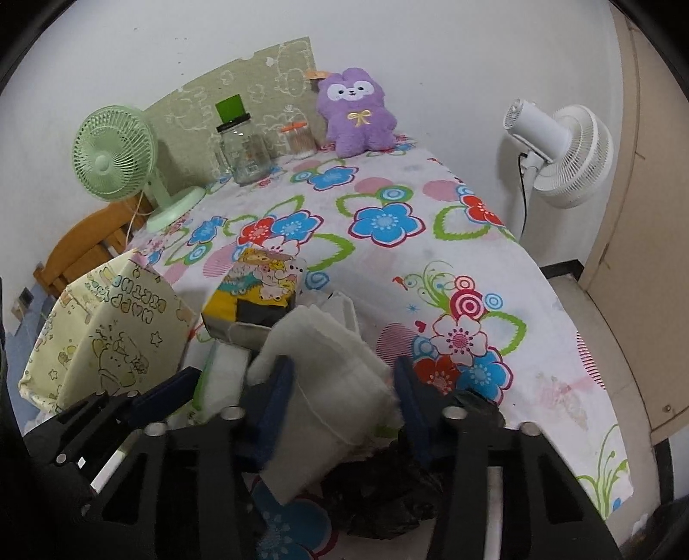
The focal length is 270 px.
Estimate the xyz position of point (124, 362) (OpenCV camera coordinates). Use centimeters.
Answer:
(-16.0, 5.0, 14.2)

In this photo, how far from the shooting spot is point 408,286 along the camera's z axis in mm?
208

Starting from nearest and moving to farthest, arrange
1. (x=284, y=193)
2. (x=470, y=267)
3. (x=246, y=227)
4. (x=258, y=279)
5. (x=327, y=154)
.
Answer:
1. (x=258, y=279)
2. (x=470, y=267)
3. (x=246, y=227)
4. (x=284, y=193)
5. (x=327, y=154)

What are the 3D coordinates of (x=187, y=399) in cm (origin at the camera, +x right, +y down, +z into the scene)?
(-9.2, 6.3, 13.0)

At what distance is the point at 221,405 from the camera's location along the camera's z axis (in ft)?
0.360

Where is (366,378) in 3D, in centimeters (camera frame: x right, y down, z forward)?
(1.0, 3.4, 10.6)

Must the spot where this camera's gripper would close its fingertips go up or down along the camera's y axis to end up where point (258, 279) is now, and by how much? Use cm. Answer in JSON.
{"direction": "up", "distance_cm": 4.7}

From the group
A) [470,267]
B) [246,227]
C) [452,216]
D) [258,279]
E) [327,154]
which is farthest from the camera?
[327,154]

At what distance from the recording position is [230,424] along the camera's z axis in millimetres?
70

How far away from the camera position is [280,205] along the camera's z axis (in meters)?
0.368

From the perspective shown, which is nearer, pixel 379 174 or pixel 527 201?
pixel 379 174

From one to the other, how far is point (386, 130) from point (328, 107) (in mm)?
123

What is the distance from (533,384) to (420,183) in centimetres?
28.2

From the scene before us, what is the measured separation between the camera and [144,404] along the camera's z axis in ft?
0.329

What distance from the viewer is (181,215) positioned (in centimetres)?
48.1

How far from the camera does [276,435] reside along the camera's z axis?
7.9cm

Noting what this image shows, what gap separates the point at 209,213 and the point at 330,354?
0.440 m

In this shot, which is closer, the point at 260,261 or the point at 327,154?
the point at 260,261

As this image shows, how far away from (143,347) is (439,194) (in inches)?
13.67

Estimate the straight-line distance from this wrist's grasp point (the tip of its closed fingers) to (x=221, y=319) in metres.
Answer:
0.073

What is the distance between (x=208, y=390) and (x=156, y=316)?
12.0cm

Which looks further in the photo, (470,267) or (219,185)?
(219,185)

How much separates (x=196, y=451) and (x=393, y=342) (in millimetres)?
143

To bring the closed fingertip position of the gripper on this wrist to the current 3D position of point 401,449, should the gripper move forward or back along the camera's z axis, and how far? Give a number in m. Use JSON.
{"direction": "back", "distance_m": 0.026}

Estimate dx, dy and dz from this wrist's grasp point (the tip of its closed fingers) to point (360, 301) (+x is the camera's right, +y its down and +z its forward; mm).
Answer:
(13, -32, 80)

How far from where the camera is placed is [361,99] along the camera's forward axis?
0.398 meters

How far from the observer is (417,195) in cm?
30.3
